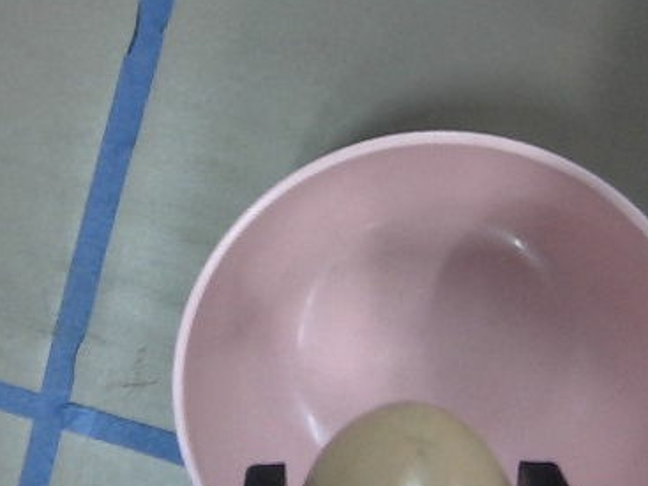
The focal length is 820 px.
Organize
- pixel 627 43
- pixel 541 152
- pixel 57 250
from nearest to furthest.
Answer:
pixel 541 152
pixel 627 43
pixel 57 250

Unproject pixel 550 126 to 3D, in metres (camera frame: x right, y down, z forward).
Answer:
(0.067, -0.035, 0.240)

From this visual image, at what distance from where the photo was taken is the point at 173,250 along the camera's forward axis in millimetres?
258

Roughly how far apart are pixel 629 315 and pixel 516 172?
54mm

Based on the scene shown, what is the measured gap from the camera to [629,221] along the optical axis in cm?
19.1

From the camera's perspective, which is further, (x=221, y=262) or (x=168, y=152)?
(x=168, y=152)

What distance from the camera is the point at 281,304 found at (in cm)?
24.4

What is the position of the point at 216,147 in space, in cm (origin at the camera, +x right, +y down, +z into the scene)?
(-3.3, -2.9, 25.1)

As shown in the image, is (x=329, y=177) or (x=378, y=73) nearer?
(x=329, y=177)

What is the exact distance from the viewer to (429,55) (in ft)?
0.784

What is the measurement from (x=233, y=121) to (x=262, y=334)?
0.214 feet

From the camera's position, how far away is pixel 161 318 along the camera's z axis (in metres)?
0.264

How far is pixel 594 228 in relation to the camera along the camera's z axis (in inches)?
8.21

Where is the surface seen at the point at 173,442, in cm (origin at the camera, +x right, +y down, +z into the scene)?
(-4.9, 6.5, 27.2)

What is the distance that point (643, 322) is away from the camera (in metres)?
0.214

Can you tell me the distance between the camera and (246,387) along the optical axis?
237 millimetres

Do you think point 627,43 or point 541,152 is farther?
point 627,43

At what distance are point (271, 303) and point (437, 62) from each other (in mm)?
86

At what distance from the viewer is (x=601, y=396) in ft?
0.768

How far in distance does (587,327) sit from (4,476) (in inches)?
7.72

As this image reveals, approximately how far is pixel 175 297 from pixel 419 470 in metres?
0.133

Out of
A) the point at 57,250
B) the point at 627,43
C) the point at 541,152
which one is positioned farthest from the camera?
the point at 57,250

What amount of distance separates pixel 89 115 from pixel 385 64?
93 mm
